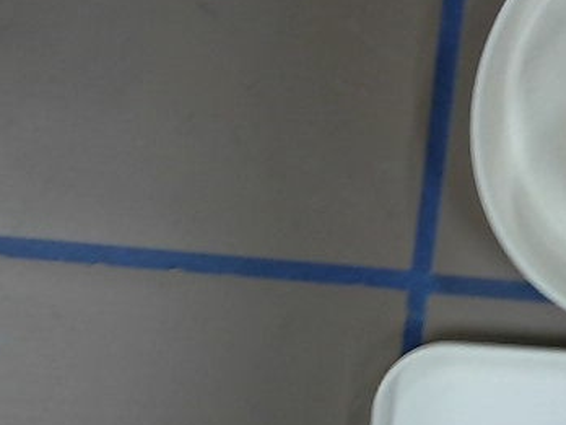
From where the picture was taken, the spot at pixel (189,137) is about 35.2 cm away.
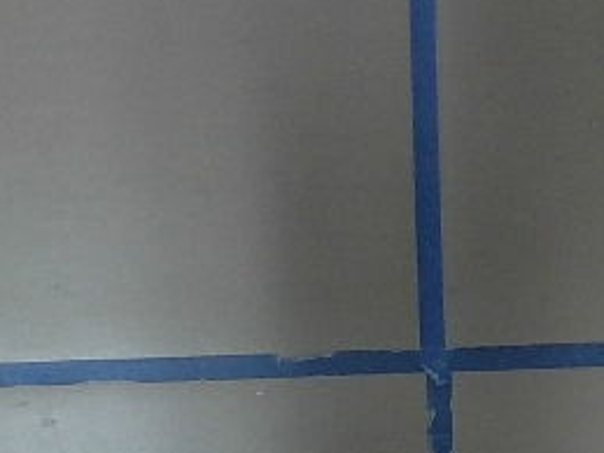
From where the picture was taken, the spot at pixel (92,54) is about 43.8 cm away.
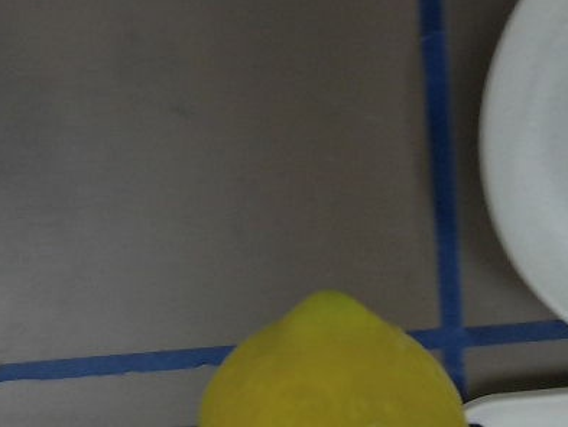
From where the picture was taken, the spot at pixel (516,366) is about 31.4 cm away.
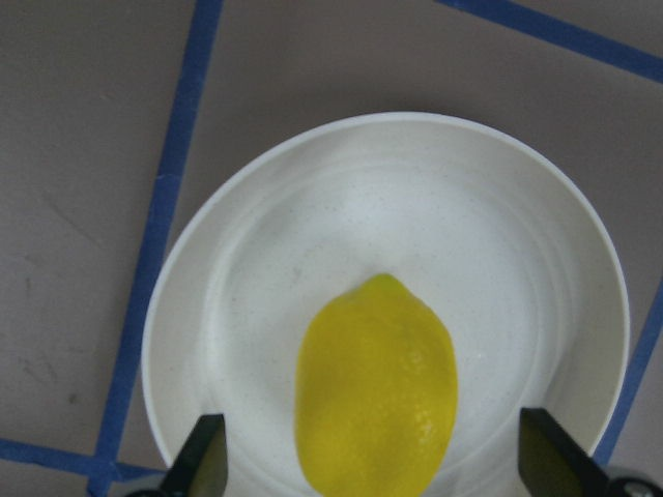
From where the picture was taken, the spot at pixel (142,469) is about 21.8 cm away.
